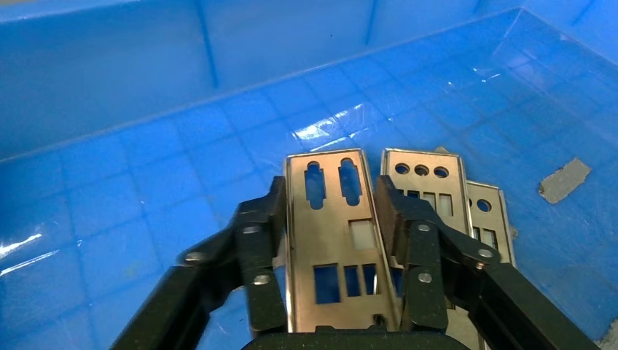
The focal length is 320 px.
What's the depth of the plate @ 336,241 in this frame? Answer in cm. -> ~15 centimetres
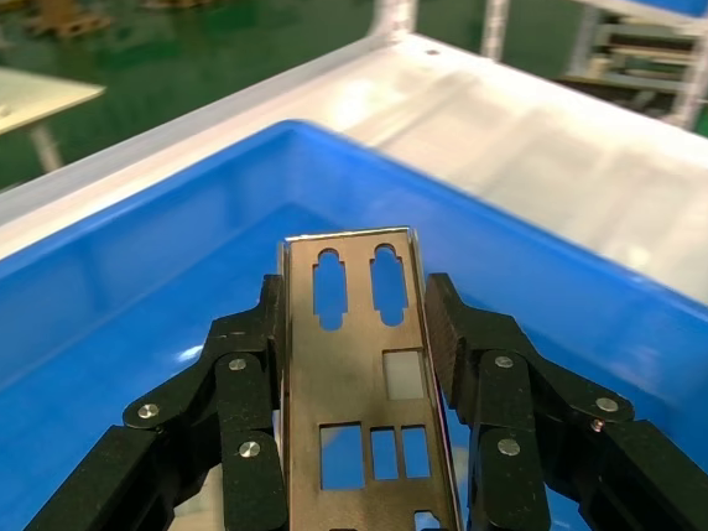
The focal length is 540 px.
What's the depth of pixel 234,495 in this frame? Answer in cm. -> ~8 centimetres
